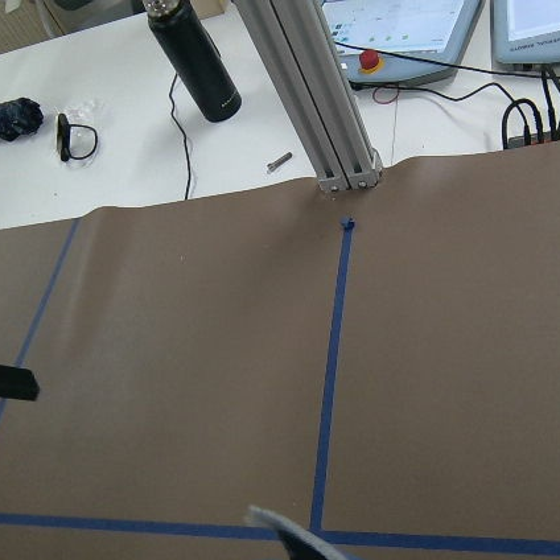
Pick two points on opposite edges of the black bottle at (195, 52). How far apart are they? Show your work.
True span ≈ 7.0 cm
Opposite edges: (174, 66), (212, 43)
Apparent span = √((212 - 174)² + (66 - 43)²) = 44 px
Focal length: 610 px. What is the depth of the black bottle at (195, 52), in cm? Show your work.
Distance from the camera = focal length × true span / apparent span = 610 × 7.0 / 44 = 97.0 cm
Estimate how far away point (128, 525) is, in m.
0.562
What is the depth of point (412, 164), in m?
0.675
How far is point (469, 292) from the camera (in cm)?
56.9
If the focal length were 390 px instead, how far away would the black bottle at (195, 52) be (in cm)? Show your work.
Distance from the camera = focal length × true span / apparent span = 390 × 7.0 / 44 = 62.0 cm
